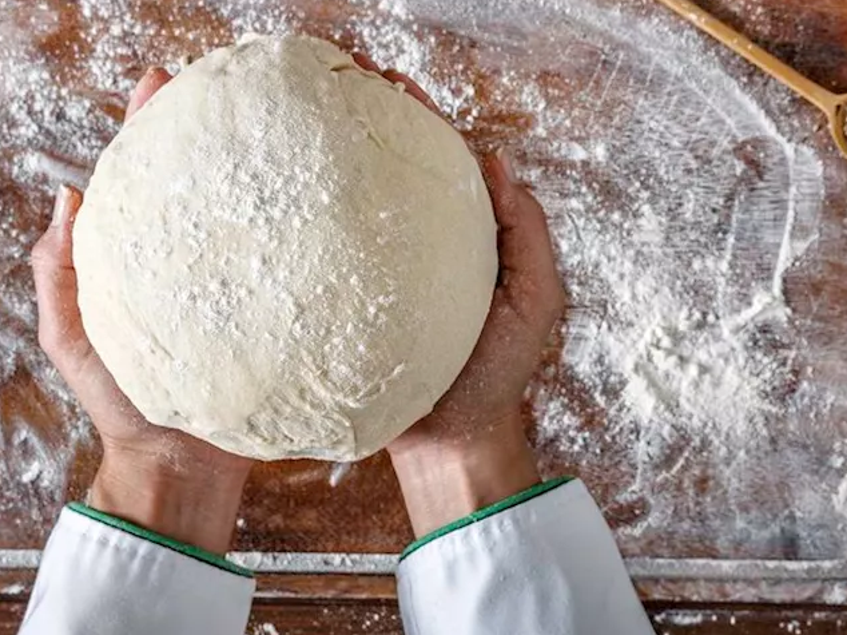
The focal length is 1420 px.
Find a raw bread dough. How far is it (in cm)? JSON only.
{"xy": [285, 251], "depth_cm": 59.5}
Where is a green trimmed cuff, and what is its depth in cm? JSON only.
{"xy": [159, 539], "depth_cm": 67.7}
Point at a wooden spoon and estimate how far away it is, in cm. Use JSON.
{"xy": [776, 67], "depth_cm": 76.6}
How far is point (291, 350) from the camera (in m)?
0.60
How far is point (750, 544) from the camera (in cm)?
78.0
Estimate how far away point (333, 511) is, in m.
0.78
